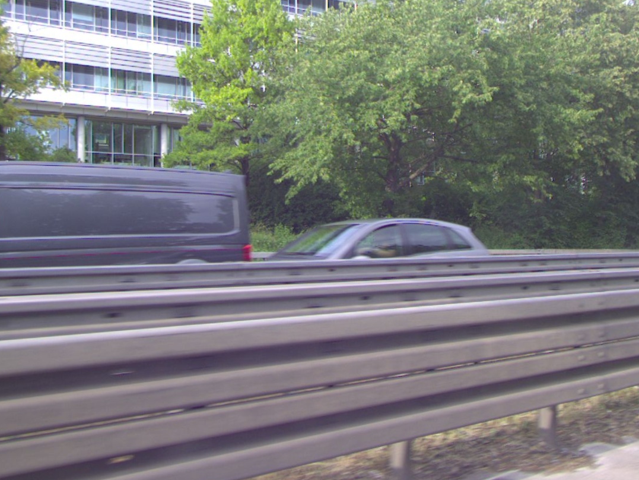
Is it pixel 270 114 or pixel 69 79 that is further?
pixel 69 79

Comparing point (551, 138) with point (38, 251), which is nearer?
point (38, 251)

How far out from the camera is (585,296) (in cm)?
389

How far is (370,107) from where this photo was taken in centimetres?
1898

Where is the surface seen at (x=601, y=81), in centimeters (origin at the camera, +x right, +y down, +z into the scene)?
(1122, -614, 2462)

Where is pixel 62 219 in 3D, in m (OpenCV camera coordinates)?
(-3.98, -0.30, 8.65)

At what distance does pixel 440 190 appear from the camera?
110 feet

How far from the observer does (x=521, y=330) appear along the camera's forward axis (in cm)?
355

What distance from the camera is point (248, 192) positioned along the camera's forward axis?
10.6 metres

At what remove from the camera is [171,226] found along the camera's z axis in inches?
383

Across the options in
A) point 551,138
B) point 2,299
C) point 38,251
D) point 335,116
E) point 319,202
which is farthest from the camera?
point 319,202

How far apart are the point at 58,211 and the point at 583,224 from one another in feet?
88.8

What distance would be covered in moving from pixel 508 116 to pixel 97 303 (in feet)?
79.9

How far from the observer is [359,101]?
1934 cm

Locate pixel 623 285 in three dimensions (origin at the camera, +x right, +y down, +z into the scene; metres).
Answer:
(2.06, 0.29, 4.27)

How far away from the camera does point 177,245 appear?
32.0 feet

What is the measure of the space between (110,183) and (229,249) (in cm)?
237

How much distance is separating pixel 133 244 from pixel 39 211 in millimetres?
1559

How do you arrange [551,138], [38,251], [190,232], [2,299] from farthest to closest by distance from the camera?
[551,138], [190,232], [38,251], [2,299]

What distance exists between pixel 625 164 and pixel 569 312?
24.8 m

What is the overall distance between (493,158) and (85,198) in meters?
18.9

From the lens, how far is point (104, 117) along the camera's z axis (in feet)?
113

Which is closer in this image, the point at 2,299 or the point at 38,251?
the point at 2,299
